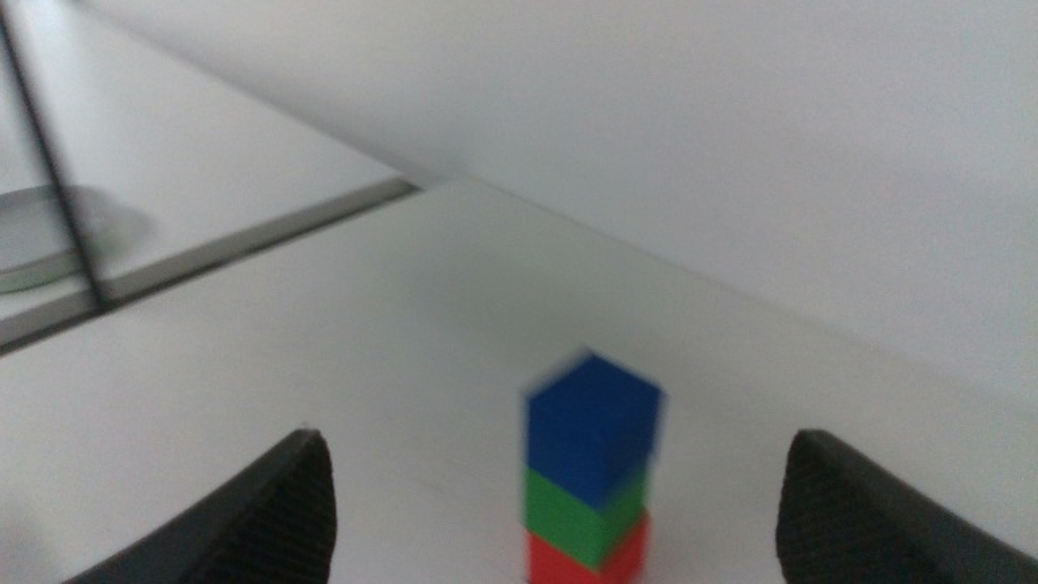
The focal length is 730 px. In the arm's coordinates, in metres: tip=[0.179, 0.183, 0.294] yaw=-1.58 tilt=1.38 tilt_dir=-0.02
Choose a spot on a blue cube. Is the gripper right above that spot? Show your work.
Blue cube: at (591, 425)
Spot straight below the gripper: below the image
Error right in the image ≈ 0.029 m
Error up in the image ≈ 0.164 m
Image right, in the arm's axes = (cos(yaw), sin(yaw)) = (cos(-1.58), sin(-1.58)) = (-0.009, -1.000)
Image up, in the arm's axes = (-sin(yaw), cos(yaw)) = (1.000, -0.009)
Move = error right × image right + error up × image up = 0.029 × (-0.009, -1.000) + 0.164 × (1.000, -0.009) = (0.164, -0.030) m
Goal = tip + move = (0.179, 0.183) + (0.164, -0.030) = (0.343, 0.153) m
Length of the move = √(0.164² + (-0.030)²) = 0.167 m
Lined up (within 0.02 m)? 0.167 ≥ 0.02, so no
